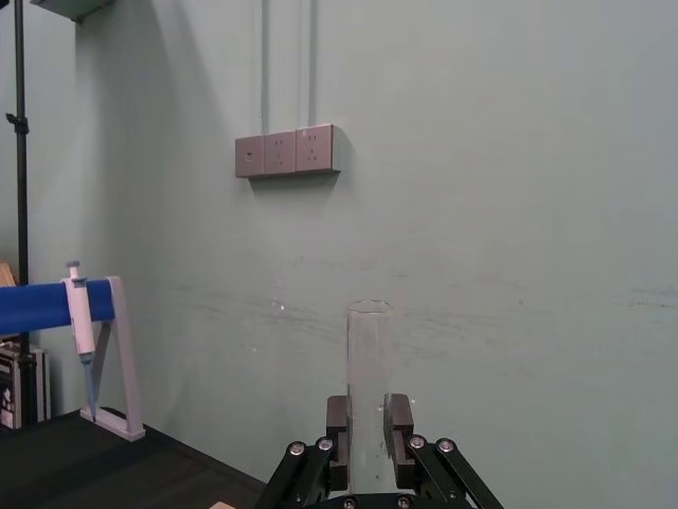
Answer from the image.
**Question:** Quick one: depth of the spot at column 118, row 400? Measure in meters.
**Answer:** Maybe 1.320 m.

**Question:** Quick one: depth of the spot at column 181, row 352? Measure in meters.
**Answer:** Maybe 1.144 m.

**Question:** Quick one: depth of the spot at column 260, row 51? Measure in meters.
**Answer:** Maybe 0.941 m.

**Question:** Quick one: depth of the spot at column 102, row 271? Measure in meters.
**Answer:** Maybe 1.347 m.

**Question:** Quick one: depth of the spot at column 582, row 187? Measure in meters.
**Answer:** Maybe 0.615 m.

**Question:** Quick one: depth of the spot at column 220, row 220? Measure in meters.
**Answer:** Maybe 1.035 m.

